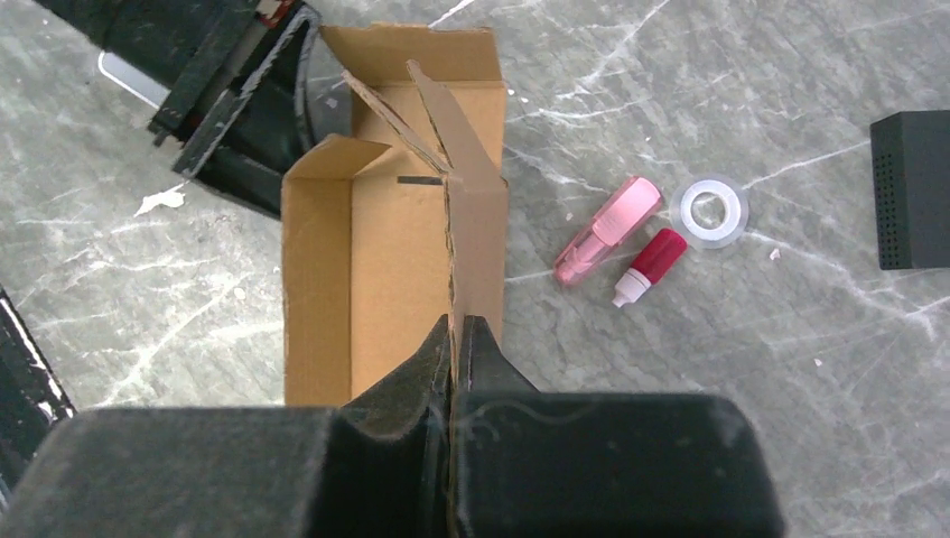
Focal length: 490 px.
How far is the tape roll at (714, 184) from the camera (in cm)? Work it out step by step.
Physical size ~ 4.9 cm
Opposite edges: (670, 211), (747, 211)
Size in pixels = 747 - 670 = 77 px
Depth = focal length * physical size / size in pixels = 490 * 4.9 / 77 = 31.2 cm
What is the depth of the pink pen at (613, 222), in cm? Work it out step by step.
Physical size ~ 8.7 cm
Opposite edges: (557, 279), (652, 184)
Size in pixels = sqrt((652 - 557)**2 + (279 - 184)**2) = 134 px
Depth = focal length * physical size / size in pixels = 490 * 8.7 / 134 = 31.8 cm
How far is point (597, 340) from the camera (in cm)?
32.1
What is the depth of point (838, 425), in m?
0.32
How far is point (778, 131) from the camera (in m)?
0.33
